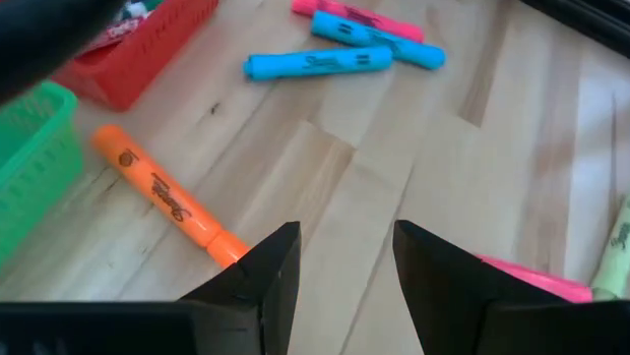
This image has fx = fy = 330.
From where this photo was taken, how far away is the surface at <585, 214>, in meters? Around 0.263 m.
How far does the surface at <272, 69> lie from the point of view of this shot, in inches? The depth is 9.6 in.
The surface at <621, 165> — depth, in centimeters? The camera is 29.7 cm from the surface at <621, 165>.
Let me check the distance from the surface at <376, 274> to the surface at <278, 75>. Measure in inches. Somewhere around 6.2 in.
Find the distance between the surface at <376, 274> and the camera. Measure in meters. Depth: 0.206 m.
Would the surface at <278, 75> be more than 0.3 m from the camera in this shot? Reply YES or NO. NO.
